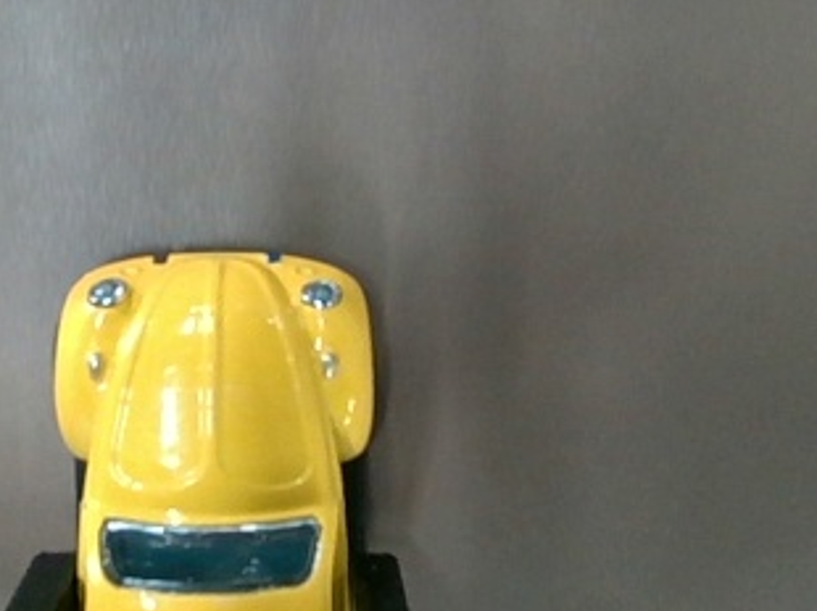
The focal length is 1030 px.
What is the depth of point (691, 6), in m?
0.159
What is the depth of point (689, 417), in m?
0.165
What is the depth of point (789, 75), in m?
0.160
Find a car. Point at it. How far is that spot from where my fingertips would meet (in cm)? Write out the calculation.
Where the fingertips would meet: at (212, 608), depth ≈ 16.4 cm
Car: at (214, 551), depth ≈ 13.7 cm
Forward = object depth - fingertip depth = 13.7 - 16.4 = -2.7 cm
Right of the fingertips ≈ 0.2 cm
Down from the fingertips ≈ -1.8 cm
Straight-line distance = √(forward² + right² + down²) = √((-2.7)² + 0.2² + (-1.8)²) = 3.3 cm
